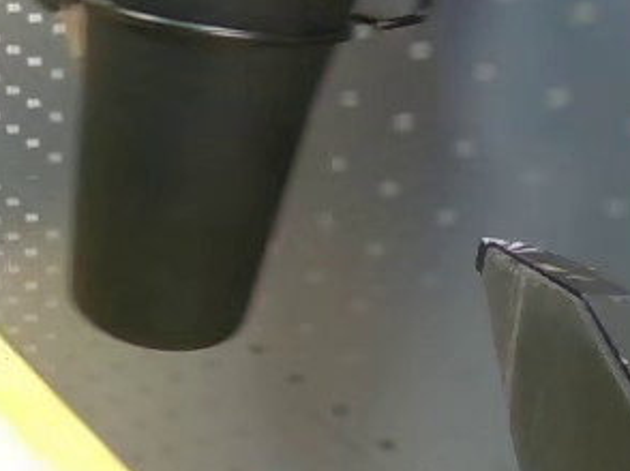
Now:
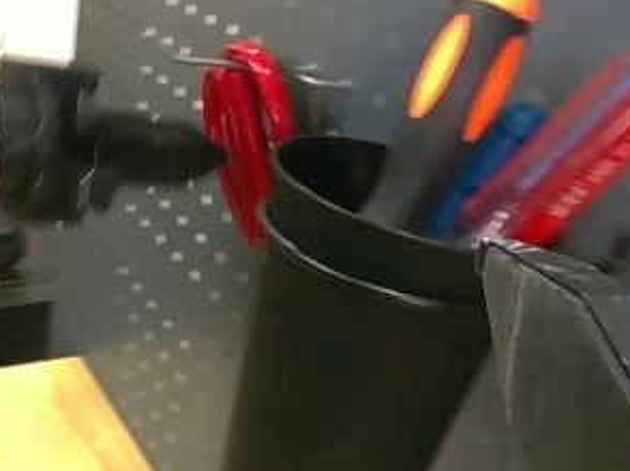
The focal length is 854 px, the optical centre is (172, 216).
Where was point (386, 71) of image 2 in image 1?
out of view
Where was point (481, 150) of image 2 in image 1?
out of view
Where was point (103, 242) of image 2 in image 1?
out of view
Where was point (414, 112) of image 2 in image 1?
out of view
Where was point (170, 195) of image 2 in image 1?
out of view
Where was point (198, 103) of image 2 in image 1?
out of view
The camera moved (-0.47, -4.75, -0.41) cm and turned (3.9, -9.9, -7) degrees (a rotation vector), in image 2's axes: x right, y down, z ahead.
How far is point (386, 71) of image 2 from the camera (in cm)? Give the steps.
Same point in image 1: out of view, so can't triangulate
Depth by eye ~ 34.4 cm
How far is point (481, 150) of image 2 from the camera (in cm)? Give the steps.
Same point in image 1: out of view, so can't triangulate
Depth by eye ~ 24.9 cm
